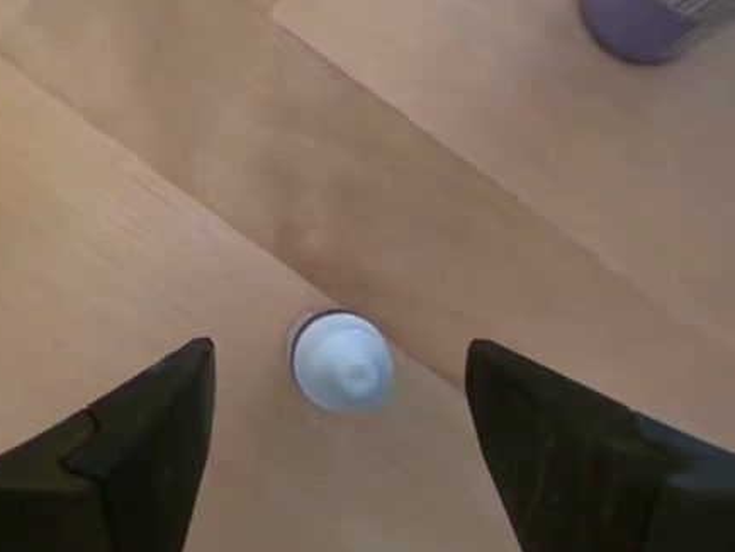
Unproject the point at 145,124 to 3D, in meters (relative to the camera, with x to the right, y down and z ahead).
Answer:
(-0.053, -0.036, 0.124)

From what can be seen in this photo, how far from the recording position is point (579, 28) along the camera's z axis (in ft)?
0.47

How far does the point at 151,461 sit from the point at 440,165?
0.10 meters

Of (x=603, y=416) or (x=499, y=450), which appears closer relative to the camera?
(x=603, y=416)

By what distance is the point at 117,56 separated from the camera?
0.408ft

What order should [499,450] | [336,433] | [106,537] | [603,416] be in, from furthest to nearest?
[336,433]
[499,450]
[603,416]
[106,537]

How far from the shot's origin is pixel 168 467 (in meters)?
0.07

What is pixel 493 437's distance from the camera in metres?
0.10

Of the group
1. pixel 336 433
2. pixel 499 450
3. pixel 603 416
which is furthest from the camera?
pixel 336 433

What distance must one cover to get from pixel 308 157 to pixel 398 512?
0.09 metres

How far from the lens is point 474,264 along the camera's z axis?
0.14 metres

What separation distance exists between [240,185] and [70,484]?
8.9cm

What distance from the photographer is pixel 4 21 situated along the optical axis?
121mm

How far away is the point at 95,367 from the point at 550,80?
0.13m

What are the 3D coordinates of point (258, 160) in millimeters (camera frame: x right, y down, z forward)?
(-26, -27, 128)

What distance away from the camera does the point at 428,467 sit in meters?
0.13

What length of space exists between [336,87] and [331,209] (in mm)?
30

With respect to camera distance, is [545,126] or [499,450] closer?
[499,450]

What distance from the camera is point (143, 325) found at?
12.1 centimetres

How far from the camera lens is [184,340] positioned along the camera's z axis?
123mm

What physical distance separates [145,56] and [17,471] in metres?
0.10

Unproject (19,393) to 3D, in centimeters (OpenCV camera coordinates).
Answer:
(-7.9, 2.7, 11.6)

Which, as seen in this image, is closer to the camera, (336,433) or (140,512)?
(140,512)
